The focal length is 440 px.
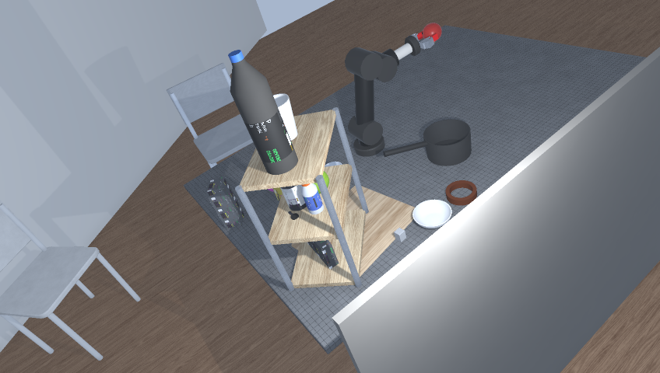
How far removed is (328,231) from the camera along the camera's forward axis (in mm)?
1200

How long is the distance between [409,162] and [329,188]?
48.1 centimetres

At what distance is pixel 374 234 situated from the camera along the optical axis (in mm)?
1454

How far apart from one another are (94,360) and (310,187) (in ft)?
6.46

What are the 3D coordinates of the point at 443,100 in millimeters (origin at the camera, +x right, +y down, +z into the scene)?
(508, -386, 1965)

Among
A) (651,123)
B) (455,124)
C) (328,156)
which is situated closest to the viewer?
(651,123)

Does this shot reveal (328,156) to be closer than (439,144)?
No

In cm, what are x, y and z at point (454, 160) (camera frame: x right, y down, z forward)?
(45.3, -9.5, 159.9)

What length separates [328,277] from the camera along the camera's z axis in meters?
1.35

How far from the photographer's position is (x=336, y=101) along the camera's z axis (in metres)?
2.23

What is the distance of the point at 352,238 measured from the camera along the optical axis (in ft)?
4.74

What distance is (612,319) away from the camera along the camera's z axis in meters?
1.83

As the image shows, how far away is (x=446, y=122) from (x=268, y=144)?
88.4 centimetres

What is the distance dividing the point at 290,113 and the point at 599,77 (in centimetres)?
137.0

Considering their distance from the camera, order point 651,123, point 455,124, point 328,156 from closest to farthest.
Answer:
point 651,123 < point 455,124 < point 328,156

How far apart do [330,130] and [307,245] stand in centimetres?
45.1

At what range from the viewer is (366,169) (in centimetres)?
173.6

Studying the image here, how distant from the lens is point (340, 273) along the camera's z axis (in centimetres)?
134.4

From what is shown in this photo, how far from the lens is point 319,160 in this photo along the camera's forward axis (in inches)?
43.59

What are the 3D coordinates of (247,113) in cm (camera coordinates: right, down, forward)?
(-18.9, -16.8, 99.8)

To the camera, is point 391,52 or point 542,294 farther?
point 391,52

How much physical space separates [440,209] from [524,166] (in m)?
0.55

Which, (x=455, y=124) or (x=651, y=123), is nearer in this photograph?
(x=651, y=123)
